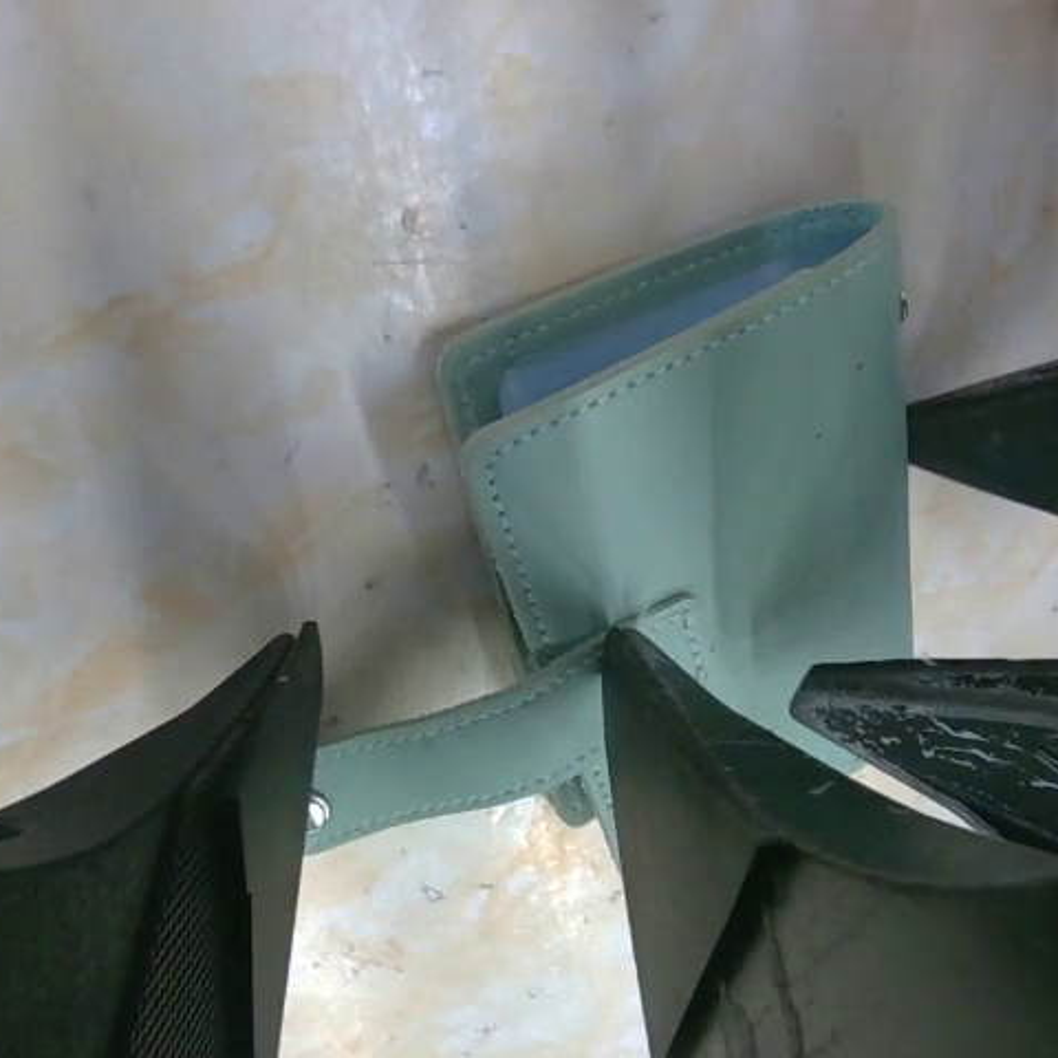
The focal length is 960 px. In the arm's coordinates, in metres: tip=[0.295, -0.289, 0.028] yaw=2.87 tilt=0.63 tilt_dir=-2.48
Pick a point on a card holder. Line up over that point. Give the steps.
Card holder: at (686, 483)
Spot straight below the gripper: (427, 617)
Gap right in the picture ≈ 0.032 m
Gap up in the picture ≈ 0.028 m
Picture right, in the arm's axes = (cos(yaw), sin(yaw)) = (cos(2.87), sin(2.87)) = (-0.963, 0.268)
Picture up, in the arm's axes = (-sin(yaw), cos(yaw)) = (-0.268, -0.963)
Move = gap right × picture right + gap up × picture up = 0.032 × (-0.963, 0.268) + 0.028 × (-0.268, -0.963) = (-0.038, -0.018) m
Goal = tip + move = (0.295, -0.289) + (-0.038, -0.018) = (0.257, -0.307) m
Distance to move = √((-0.038)² + (-0.018)²) = 0.042 m
Already lined up (within 0.02 m)? 0.042 ≥ 0.02, so no
